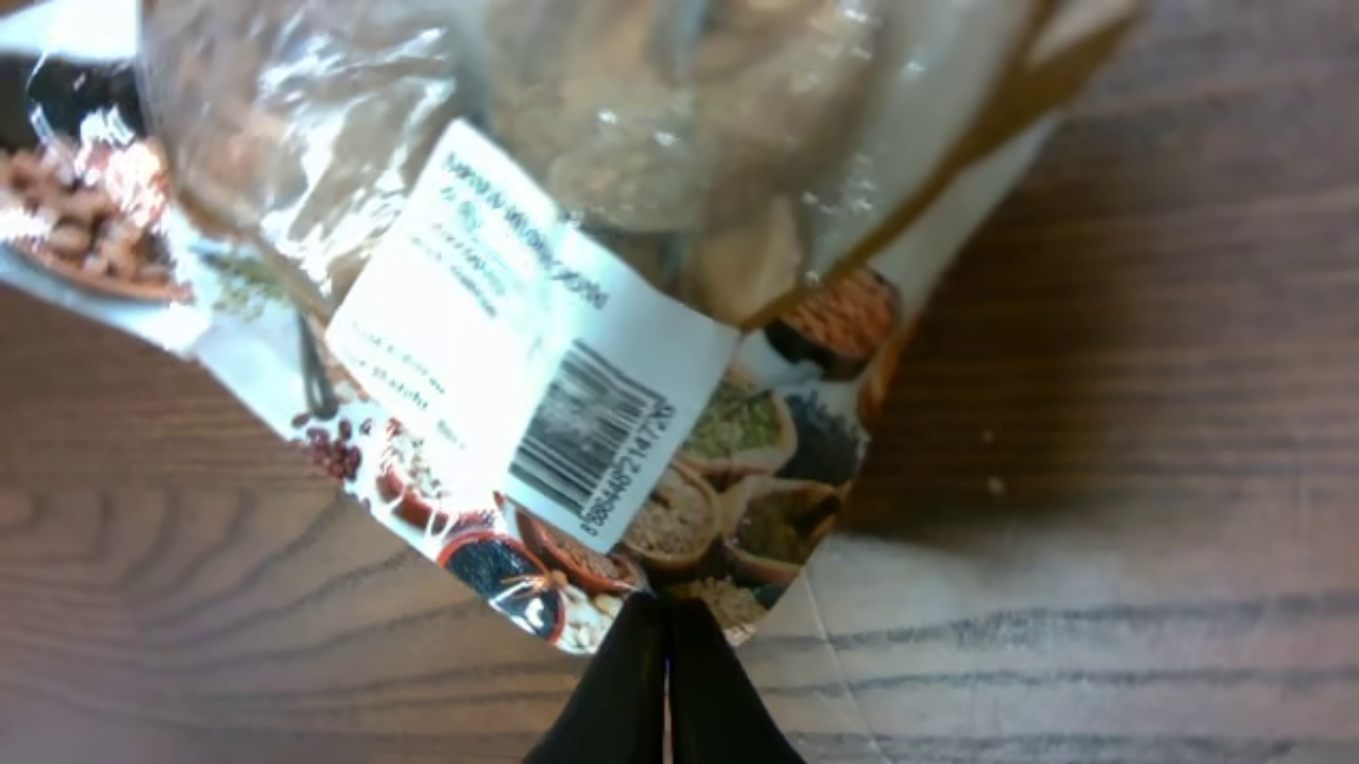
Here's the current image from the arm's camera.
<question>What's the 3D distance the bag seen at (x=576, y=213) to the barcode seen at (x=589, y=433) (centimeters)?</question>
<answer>approx 2.6 centimeters</answer>
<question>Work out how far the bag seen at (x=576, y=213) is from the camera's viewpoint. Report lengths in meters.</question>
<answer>It's about 0.077 meters away.</answer>
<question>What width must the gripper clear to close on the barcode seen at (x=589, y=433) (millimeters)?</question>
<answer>Just about 11 millimeters.</answer>
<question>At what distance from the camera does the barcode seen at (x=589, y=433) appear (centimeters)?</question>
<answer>8.3 centimeters.</answer>
